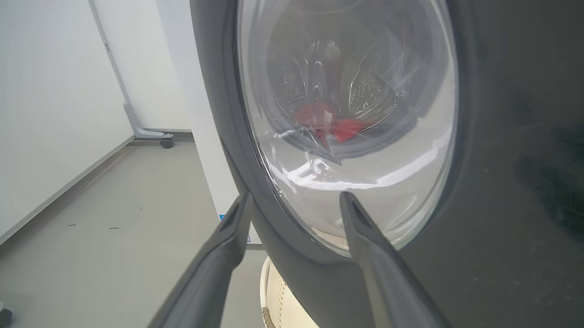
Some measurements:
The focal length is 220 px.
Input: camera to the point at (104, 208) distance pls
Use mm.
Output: Looks like 736 mm.
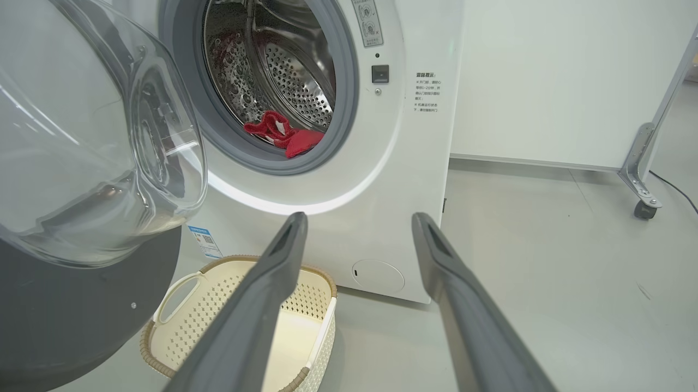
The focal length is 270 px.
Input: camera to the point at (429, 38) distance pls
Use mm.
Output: Looks like 278 mm.
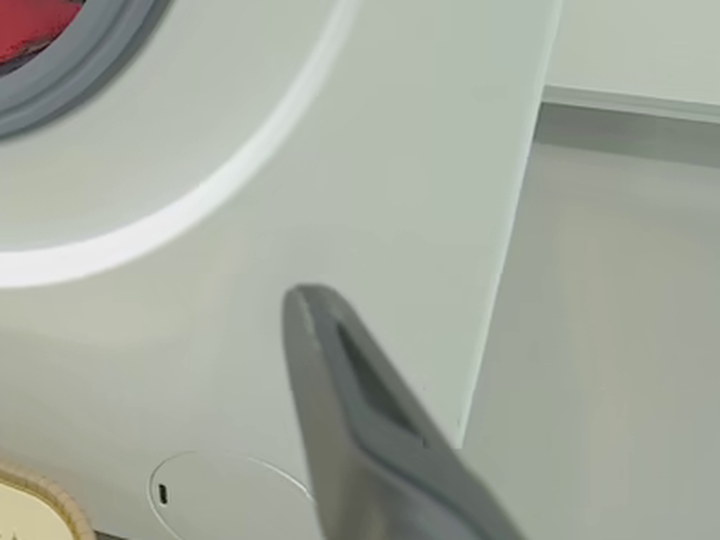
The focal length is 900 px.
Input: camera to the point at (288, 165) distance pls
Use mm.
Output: Looks like 369 mm.
